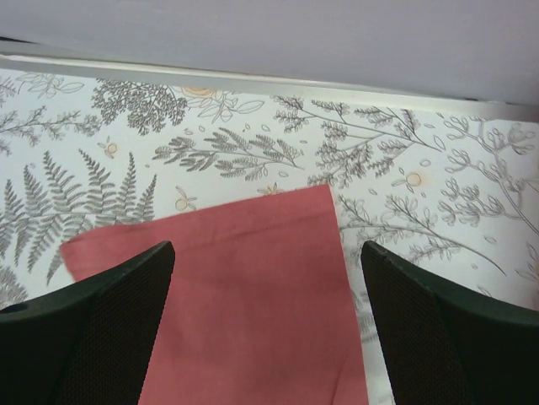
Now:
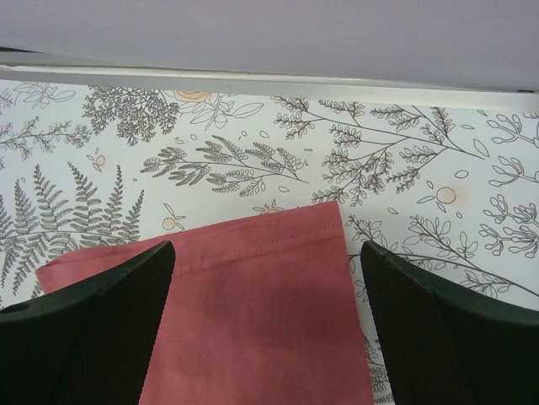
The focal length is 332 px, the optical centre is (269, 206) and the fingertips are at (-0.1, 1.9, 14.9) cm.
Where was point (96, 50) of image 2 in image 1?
[104, 46]
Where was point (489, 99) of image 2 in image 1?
[445, 105]
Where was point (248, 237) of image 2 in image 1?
[254, 214]
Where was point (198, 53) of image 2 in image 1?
[205, 55]
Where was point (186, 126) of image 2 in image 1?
[194, 119]
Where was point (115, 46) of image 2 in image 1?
[125, 44]
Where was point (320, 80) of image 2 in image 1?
[312, 83]
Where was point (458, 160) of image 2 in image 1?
[423, 152]
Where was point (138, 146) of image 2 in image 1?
[149, 136]
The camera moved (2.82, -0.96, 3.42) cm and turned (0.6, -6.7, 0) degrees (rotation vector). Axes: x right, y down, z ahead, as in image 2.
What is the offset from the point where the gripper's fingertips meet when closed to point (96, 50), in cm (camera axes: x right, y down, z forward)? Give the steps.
In image 1: (104, 46)
Lens distortion: small
With the camera's turn undone = (104, 46) rotated by (-0.6, 6.7, 0) degrees = (151, 58)
Shift in x = 151 - 96 = 55 px
Pixels from centre = 151 - 269 = -118 px
Depth = (focal length * move right - pixels from centre * move ahead) / shift = (332 * 2.82 - (-118) * 3.42) / 55 = (936.24 - (-403.56)) / 55 = 1339.8 / 55 = 24.4 cm
Right of the camera ~ -12.9 cm
Down from the camera ~ -11.6 cm
Offset = (right, down, depth) - fingertips = (-12.9, -11.6, 24.4) - (-0.1, 1.9, 14.9) = (-12.8, -13.5, 9.5) cm
Between the fingers? no
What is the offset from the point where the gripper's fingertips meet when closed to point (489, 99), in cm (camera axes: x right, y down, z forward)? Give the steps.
In image 1: (445, 105)
Lens distortion: small
With the camera's turn undone = (445, 105) rotated by (-0.6, 6.7, 0) degrees = (498, 102)
Shift in x = 498 - 489 = 9 px, too small to triangulate
Depth by eye ~ 17.6 cm
Right of the camera = (x - centre x) * depth / focal length = (489 - 269) * 17.6 / 332 = 11.7 cm
Down from the camera = (y - centre y) * depth / focal length = (99 - 206) * 17.6 / 332 = -5.7 cm
Offset = (right, down, depth) - fingertips = (11.7, -5.7, 17.6) - (-0.1, 1.9, 14.9) = (11.8, -7.6, 2.7) cm
Between the fingers? no
